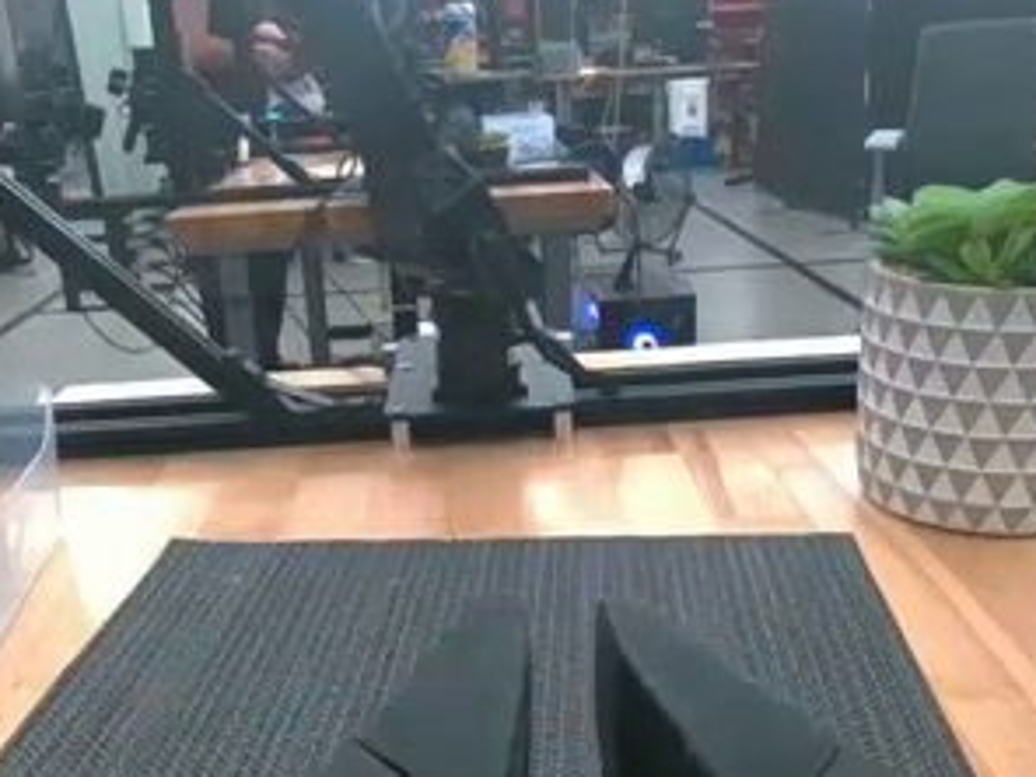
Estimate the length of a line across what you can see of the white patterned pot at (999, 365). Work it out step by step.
Physical size ≈ 12.0 cm
Opposite edges: (993, 534), (1003, 293)
Apparent size = √((1003 - 993)² + (534 - 293)²) = 241 px
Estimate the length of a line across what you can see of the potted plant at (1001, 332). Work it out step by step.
Physical size ≈ 17.2 cm
Opposite edges: (980, 530), (1017, 182)
Apparent size = √((1017 - 980)² + (530 - 182)²) = 350 px
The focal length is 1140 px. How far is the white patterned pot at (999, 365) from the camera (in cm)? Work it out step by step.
Depth = focal length × physical size / apparent size = 1140 × 12.0 / 241 = 56.8 cm
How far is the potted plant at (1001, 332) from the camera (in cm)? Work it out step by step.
Depth = focal length × physical size / apparent size = 1140 × 17.2 / 350 = 56.0 cm
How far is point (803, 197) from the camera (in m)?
4.39
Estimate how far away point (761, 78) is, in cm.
432.7
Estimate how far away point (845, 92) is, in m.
4.24
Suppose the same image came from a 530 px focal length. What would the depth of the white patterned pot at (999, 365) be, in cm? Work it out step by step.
Depth = focal length × physical size / apparent size = 530 × 12.0 / 241 = 26.4 cm
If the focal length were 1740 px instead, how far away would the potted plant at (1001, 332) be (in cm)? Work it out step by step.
Depth = focal length × physical size / apparent size = 1740 × 17.2 / 350 = 85.5 cm
